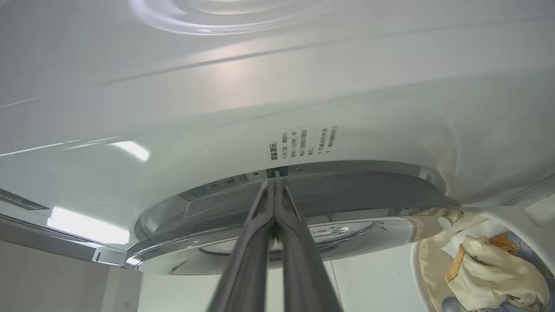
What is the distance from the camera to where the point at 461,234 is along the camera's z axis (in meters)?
0.323
